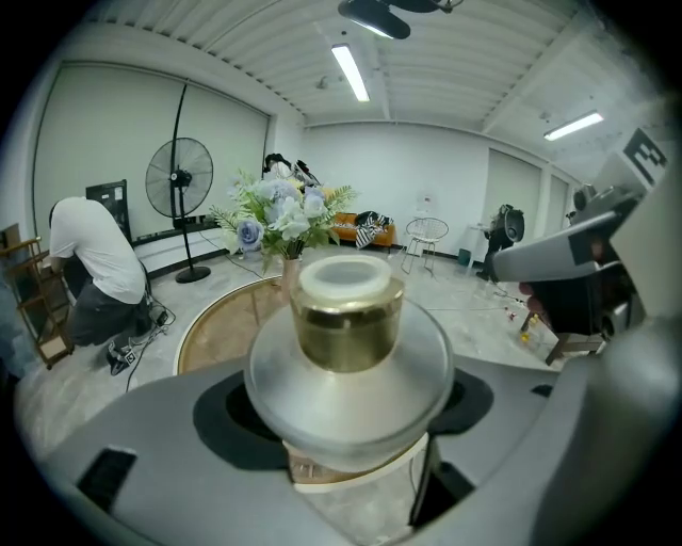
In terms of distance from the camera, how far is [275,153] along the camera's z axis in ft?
7.964

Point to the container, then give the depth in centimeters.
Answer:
(347, 321), 6.7 centimeters

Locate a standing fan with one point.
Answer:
[175, 181]

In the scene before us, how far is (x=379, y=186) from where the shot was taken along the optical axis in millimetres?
2994

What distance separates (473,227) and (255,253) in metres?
3.832

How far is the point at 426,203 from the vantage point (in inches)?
102.47

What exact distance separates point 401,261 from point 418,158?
2.146 m

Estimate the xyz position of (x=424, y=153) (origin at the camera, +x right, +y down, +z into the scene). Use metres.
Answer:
(1.572, -2.336, 2.504)

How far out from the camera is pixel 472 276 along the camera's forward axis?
6.897ft

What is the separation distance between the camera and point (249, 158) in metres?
2.177

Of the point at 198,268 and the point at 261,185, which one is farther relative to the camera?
the point at 198,268

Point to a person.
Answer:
(91, 267)

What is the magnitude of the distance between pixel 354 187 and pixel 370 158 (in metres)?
0.684

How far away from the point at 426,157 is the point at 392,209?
4.147 ft

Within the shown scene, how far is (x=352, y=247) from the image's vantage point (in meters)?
3.020

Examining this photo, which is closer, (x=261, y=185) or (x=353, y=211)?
(x=261, y=185)

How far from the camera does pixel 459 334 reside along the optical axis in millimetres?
940

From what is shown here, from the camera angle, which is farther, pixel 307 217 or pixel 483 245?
pixel 483 245

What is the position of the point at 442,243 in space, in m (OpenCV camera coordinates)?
(2.030, -0.603, 2.969)

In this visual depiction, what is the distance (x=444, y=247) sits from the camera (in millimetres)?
2979
